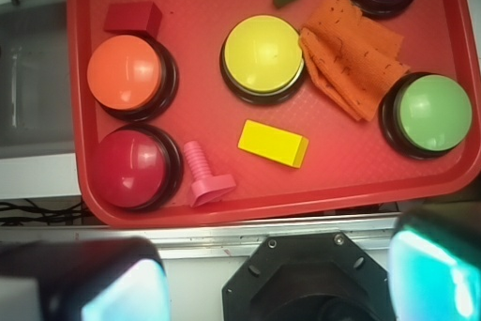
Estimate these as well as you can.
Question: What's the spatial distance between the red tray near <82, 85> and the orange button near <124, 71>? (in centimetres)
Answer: Estimated: 5.9cm.

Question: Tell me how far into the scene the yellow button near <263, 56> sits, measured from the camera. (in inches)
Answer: Roughly 10.7in from the viewpoint.

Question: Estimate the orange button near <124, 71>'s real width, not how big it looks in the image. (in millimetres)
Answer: About 68mm across.

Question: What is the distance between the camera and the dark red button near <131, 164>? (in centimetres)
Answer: Its depth is about 27.5cm.

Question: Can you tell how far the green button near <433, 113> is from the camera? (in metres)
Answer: 0.279m.

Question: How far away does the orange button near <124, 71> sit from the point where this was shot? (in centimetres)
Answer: Around 27.3cm.

